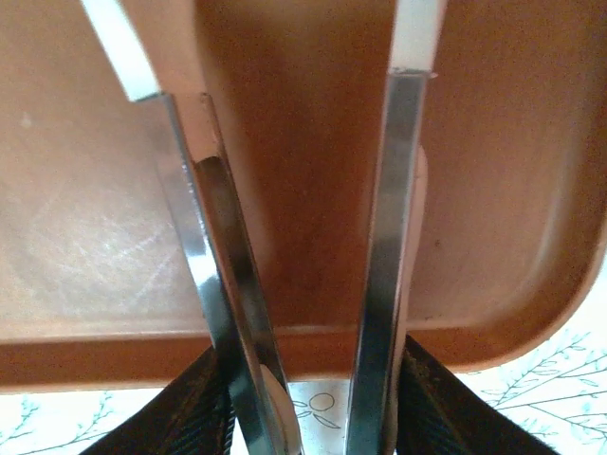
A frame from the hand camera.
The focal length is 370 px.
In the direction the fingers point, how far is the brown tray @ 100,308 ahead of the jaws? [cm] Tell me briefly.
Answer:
About 1.0 cm, forward only.
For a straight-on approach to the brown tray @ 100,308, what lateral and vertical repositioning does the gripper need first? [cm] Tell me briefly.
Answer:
Go 5.9 cm to the left and 0.6 cm up.
